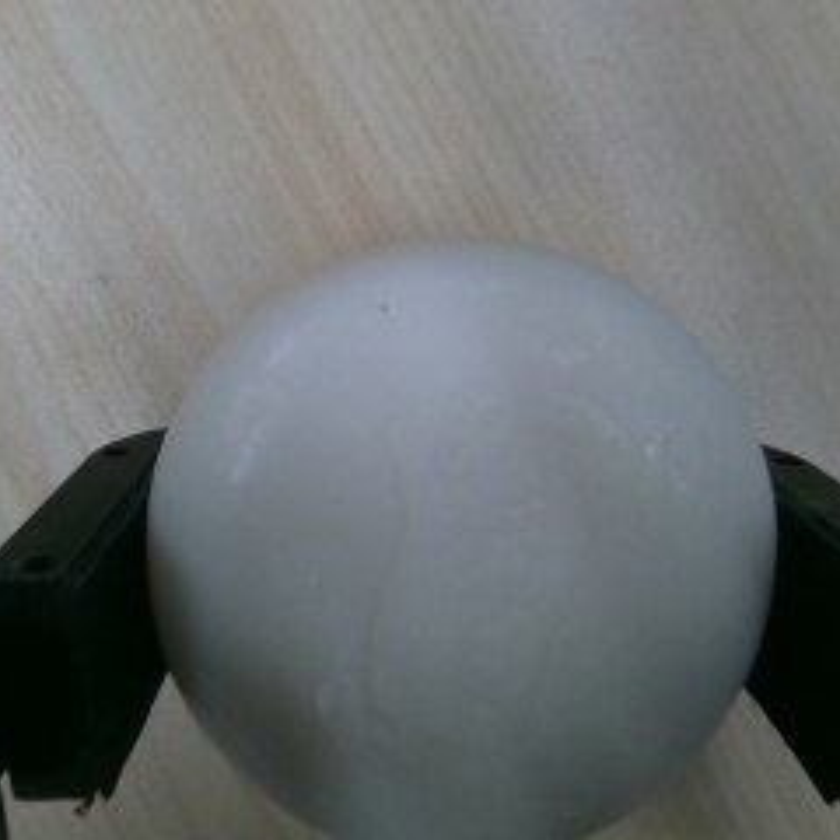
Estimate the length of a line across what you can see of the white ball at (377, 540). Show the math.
Physical size ≈ 6.2 cm
Endpoints: (152, 540), (775, 540)
Apparent size = 775 − 152 = 623 px
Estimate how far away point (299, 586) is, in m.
0.069
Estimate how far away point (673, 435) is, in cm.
6.9
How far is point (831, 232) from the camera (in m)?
0.109
